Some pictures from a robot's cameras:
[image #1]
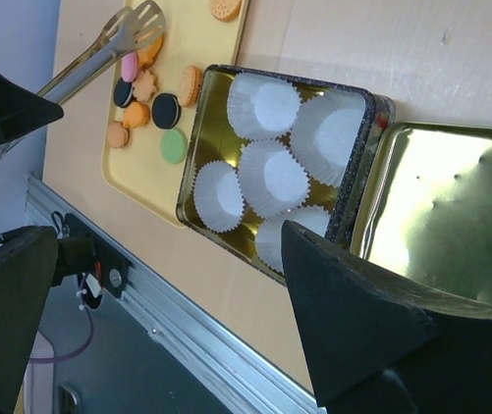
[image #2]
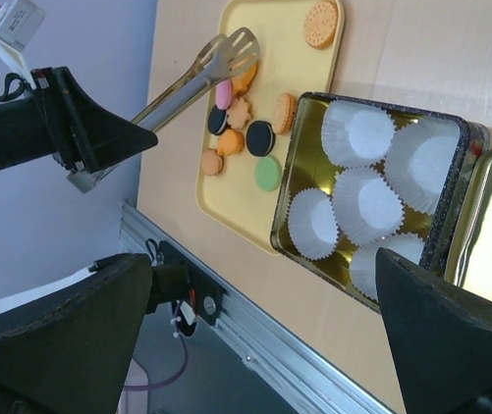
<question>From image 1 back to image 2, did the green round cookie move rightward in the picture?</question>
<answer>Yes</answer>
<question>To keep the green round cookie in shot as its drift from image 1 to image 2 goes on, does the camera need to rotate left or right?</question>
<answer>Right</answer>
